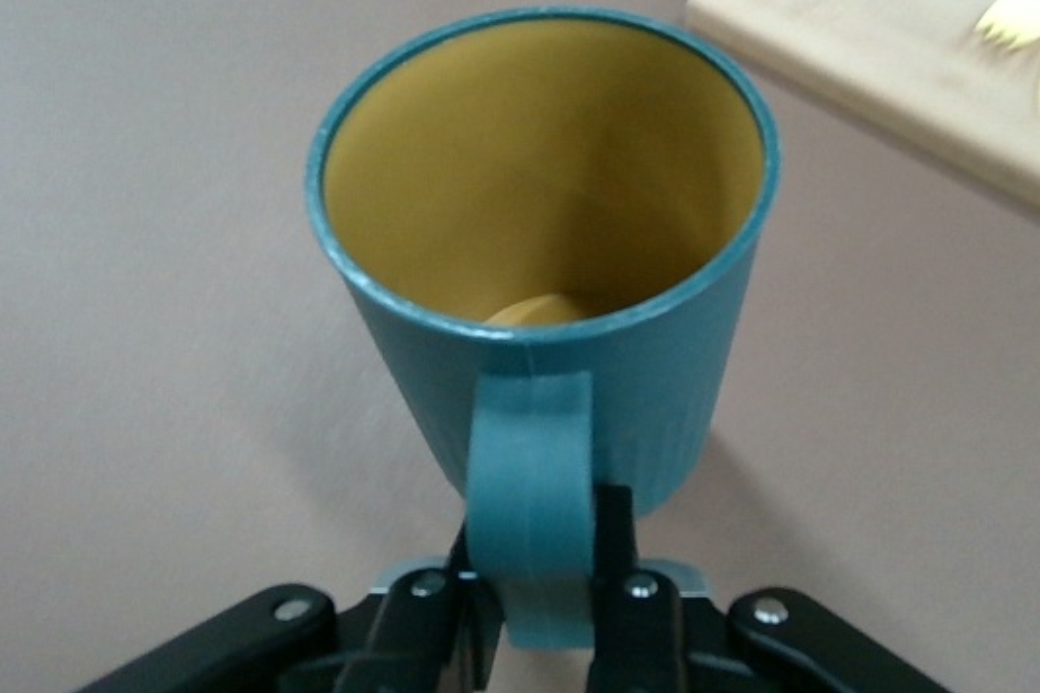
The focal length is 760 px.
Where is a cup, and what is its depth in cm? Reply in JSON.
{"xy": [555, 305], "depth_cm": 20.8}
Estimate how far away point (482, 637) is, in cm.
12.9
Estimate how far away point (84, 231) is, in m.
0.29
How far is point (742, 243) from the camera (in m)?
0.12
